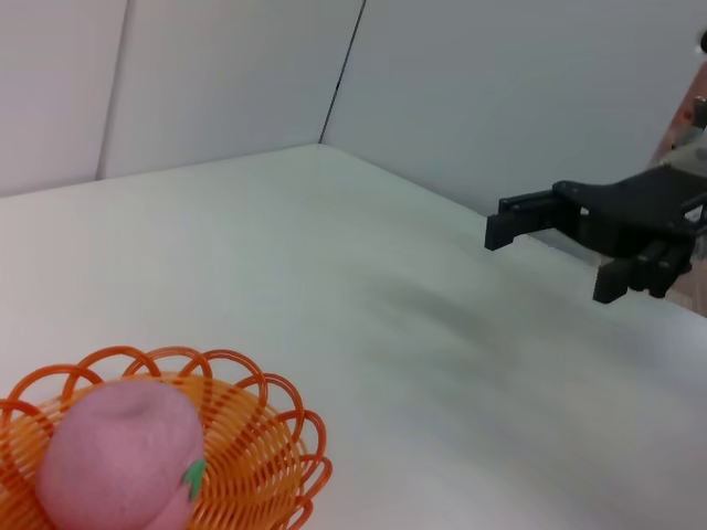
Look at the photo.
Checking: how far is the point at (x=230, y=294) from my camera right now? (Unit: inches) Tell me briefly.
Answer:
Depth: 18.2 inches.
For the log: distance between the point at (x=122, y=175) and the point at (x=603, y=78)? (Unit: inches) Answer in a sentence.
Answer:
They're about 20.2 inches apart.
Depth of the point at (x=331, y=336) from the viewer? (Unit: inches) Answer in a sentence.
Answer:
It's 17.8 inches away.
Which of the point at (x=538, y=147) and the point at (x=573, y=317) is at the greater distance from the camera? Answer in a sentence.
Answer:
It would be the point at (x=538, y=147).
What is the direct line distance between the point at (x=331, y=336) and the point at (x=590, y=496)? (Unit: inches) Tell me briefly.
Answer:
Around 7.2 inches, point to point.
